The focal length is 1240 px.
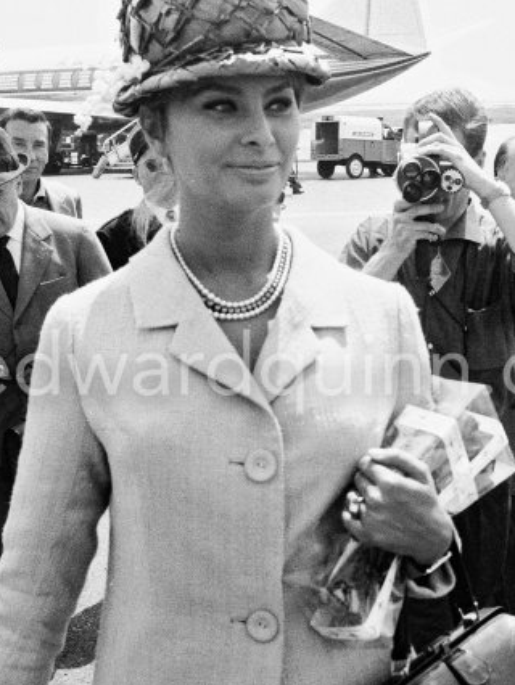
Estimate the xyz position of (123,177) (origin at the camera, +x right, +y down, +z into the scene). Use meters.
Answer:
(-4.28, -5.24, 39.84)

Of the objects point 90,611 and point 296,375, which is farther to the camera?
point 90,611

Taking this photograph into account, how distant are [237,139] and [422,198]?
6.50 ft

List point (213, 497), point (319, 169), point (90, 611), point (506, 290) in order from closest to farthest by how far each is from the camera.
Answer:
point (213, 497)
point (506, 290)
point (90, 611)
point (319, 169)

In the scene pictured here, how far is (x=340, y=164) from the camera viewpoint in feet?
138

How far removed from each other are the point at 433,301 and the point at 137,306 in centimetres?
214

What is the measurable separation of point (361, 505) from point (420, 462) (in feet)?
0.36

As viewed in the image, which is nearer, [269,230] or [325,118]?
[269,230]

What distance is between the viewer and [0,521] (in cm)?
487

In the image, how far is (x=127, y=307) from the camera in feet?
5.71

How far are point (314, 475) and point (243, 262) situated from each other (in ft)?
1.11

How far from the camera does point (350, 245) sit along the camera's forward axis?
4.08m

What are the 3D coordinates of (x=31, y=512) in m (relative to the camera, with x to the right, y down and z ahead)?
(-0.32, 0.24, 1.74)

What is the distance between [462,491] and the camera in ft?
5.64

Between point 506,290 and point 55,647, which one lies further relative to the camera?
point 506,290

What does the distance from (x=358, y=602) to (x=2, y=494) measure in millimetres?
3466

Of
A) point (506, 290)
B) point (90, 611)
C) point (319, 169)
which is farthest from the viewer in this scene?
point (319, 169)

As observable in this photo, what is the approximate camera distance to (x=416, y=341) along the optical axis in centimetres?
182

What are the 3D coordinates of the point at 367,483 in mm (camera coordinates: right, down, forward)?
(146, 186, 1623)

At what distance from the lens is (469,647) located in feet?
5.68

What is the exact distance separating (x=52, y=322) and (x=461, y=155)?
2.11 metres

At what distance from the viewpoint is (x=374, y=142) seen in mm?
41581

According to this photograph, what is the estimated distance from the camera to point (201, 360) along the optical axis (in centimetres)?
167
